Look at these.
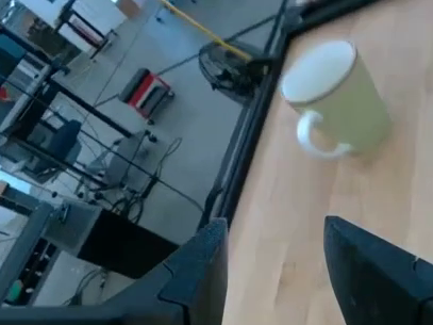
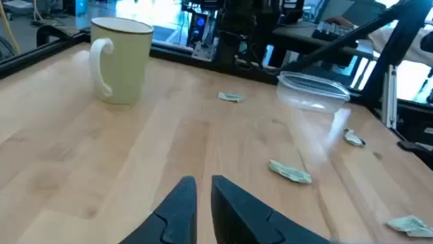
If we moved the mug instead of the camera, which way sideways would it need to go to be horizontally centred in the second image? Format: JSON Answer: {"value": "right"}
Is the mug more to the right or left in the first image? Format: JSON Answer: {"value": "right"}
